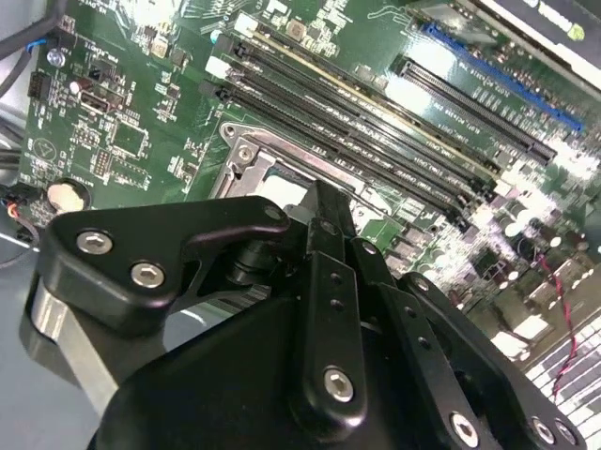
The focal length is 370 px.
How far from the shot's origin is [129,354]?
0.068 metres

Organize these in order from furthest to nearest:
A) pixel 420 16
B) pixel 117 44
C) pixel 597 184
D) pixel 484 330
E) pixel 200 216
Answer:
pixel 484 330
pixel 597 184
pixel 117 44
pixel 420 16
pixel 200 216

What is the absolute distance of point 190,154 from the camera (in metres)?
0.199

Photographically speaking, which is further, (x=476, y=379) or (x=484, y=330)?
(x=484, y=330)

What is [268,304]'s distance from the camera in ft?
0.288

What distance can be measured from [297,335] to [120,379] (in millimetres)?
34

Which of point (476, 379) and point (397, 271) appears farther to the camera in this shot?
point (397, 271)

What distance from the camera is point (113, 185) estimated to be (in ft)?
0.688

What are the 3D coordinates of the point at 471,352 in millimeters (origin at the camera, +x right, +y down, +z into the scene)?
(47, 36, 100)

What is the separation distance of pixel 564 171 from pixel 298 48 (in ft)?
0.504

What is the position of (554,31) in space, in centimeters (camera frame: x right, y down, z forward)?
(7.2, -5.4, 10.4)

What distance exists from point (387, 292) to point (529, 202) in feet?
0.492

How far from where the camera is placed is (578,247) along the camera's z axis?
205 mm

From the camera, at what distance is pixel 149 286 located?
7.1 centimetres

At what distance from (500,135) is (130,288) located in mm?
178

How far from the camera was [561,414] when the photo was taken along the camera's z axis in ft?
0.287

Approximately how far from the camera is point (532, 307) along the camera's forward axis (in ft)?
0.702

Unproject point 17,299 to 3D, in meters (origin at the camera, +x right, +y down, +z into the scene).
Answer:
(-0.150, 0.041, 0.196)

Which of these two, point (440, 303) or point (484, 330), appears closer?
point (440, 303)

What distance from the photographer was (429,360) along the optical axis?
0.264 ft

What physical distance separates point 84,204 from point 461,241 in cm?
22.0

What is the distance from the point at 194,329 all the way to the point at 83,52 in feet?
0.548

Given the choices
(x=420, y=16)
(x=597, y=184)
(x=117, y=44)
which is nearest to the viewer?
(x=420, y=16)
